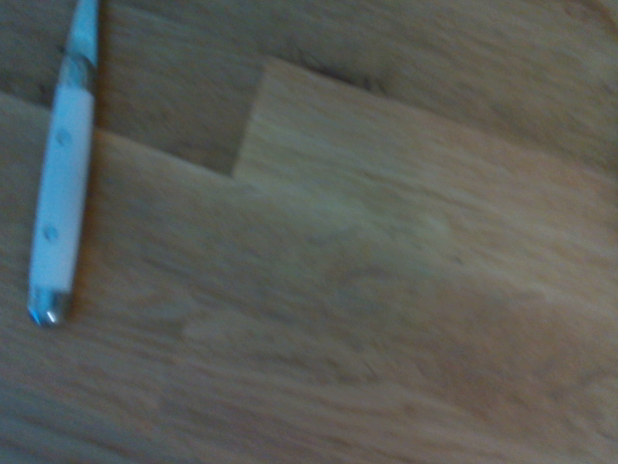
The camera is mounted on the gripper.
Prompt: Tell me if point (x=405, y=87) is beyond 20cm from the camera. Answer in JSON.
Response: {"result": true}

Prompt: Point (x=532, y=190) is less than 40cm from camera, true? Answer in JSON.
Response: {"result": true}

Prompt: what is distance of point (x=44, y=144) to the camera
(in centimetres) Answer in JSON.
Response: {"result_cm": 25}

